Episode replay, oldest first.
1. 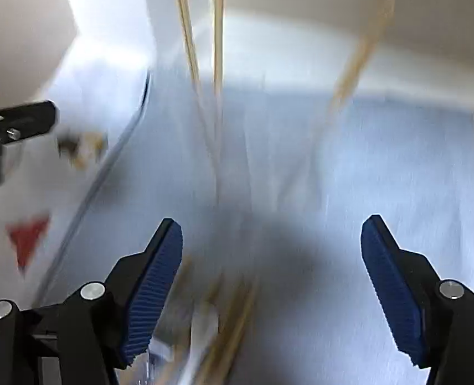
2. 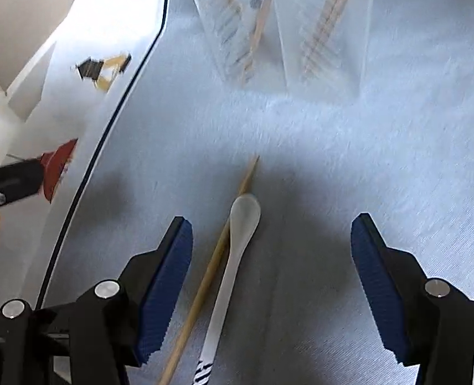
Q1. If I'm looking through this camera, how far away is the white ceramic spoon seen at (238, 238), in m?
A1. 0.258 meters.

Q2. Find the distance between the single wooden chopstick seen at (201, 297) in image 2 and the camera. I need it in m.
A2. 0.247 meters.

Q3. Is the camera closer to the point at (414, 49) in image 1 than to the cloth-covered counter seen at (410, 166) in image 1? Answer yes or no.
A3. No.

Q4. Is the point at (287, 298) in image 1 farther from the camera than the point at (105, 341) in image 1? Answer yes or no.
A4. Yes.

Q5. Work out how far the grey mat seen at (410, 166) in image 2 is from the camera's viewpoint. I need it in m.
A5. 0.249 meters.

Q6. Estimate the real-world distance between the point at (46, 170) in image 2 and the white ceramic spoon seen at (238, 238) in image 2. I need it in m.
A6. 0.229 meters.

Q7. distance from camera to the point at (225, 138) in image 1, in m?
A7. 0.402 meters.

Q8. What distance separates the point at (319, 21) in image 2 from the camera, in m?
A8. 0.223 meters.

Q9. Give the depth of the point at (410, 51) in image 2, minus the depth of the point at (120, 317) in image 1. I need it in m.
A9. 0.217 meters.

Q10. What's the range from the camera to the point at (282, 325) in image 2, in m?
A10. 0.226 meters.

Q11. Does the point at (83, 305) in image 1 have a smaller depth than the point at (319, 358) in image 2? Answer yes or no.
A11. Yes.

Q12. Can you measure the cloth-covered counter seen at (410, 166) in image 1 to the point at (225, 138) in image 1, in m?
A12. 0.214 meters.

